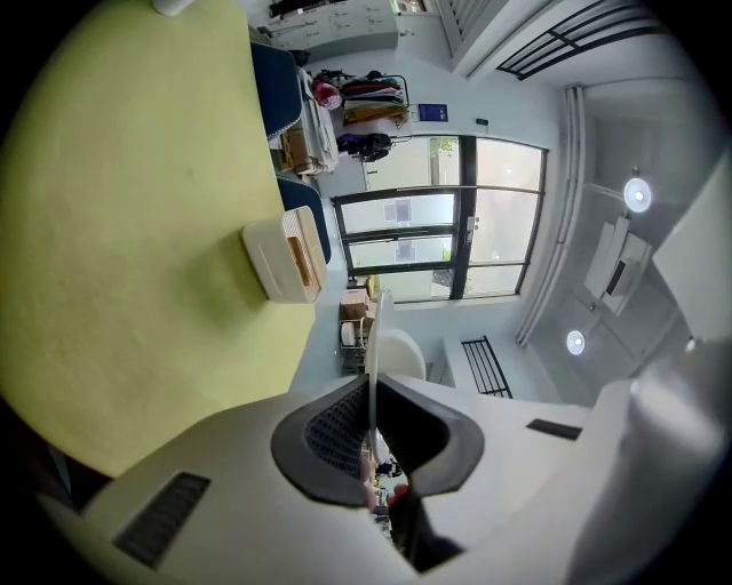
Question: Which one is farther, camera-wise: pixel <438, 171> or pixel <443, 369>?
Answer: I think pixel <443, 369>.

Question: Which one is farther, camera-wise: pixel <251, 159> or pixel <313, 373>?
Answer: I think pixel <313, 373>.

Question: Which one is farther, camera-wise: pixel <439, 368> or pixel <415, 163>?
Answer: I think pixel <439, 368>.

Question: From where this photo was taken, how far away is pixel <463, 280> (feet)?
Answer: Roughly 12.6 feet from the viewpoint.

